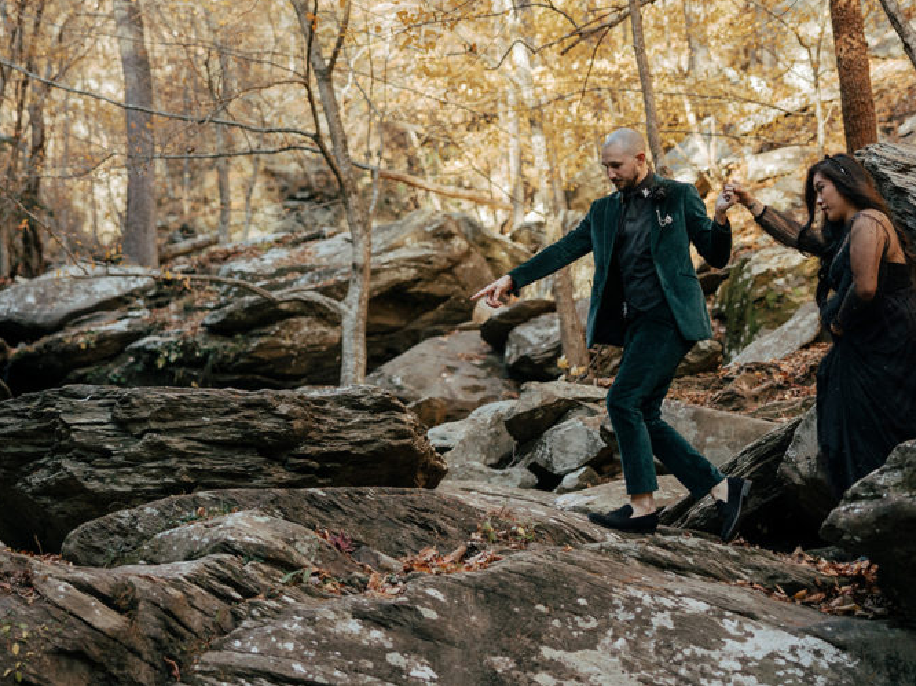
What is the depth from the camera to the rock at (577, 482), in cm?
780.9
